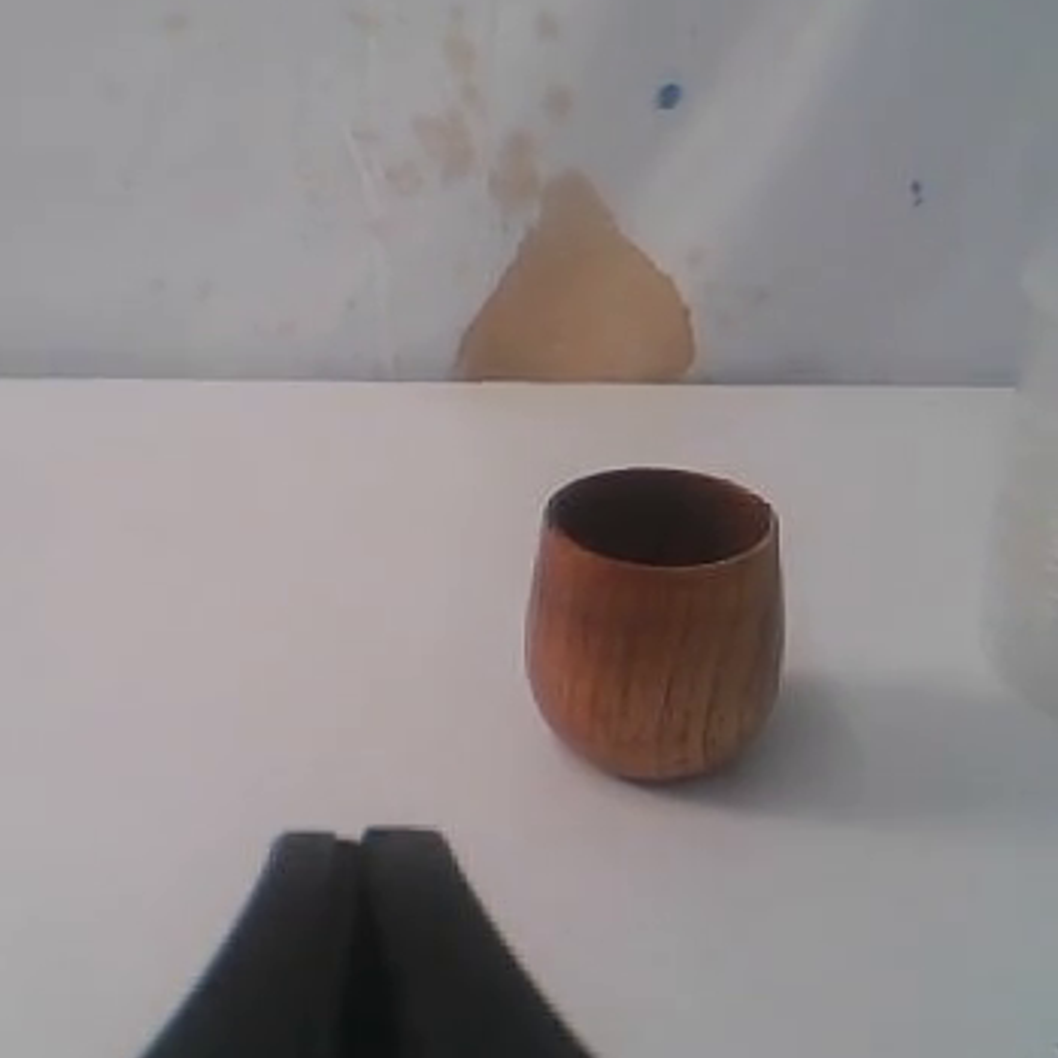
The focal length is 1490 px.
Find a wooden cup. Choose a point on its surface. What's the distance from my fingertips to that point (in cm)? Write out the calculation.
Where the fingertips would meet: pixel (352, 913), depth: about 12.0 cm
Wooden cup: pixel (656, 583), depth: about 40.9 cm
Ahead = object depth - fingertip depth = 40.9 - 12.0 = 28.9 cm
Right of the fingertips: about 8.7 cm
Down from the fingertips: about -1.3 cm
Distance = sqrt(ahead^2 + right^2 + down^2) = sqrt(28.9^2 + 8.7^2 + (-1.3)^2) = 30.2 cm
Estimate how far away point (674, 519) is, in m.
0.47
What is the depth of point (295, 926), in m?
0.10
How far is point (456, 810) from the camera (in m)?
0.44
